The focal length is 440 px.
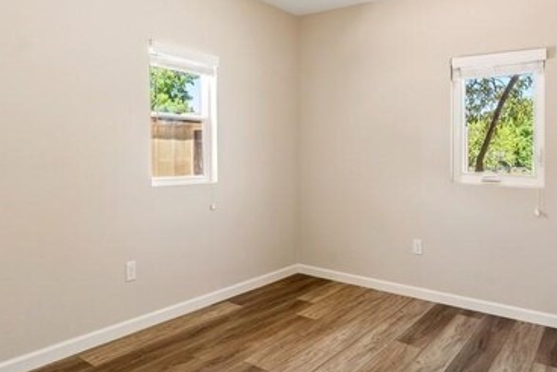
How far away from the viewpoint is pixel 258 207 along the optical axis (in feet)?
13.2

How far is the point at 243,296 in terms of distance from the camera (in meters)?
3.78

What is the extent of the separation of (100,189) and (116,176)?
5.2 inches

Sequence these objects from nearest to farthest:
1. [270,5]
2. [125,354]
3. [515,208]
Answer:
[125,354] < [515,208] < [270,5]

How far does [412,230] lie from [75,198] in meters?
2.66

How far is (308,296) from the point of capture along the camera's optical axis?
3810 millimetres

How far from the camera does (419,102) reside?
147 inches

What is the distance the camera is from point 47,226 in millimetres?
2477

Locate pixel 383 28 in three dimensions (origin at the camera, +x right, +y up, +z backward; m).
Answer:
(0.91, 1.38, -3.88)

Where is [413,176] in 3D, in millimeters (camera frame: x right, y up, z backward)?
(1130, 81, -3800)

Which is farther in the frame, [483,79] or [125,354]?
[483,79]

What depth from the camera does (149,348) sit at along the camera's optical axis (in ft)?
9.03

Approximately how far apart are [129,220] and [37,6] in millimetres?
1386

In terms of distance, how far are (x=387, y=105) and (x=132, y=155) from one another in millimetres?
2218

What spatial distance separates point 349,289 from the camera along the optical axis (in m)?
4.04

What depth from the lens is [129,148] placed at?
2.89m

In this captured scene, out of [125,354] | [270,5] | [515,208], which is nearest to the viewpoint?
[125,354]

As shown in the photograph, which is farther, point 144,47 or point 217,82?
point 217,82

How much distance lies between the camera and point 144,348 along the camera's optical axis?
275cm

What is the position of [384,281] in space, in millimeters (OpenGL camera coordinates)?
(929, -840, -3998)

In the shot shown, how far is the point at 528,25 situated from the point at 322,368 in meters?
2.75

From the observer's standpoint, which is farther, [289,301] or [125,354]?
[289,301]

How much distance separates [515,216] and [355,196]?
1.29m
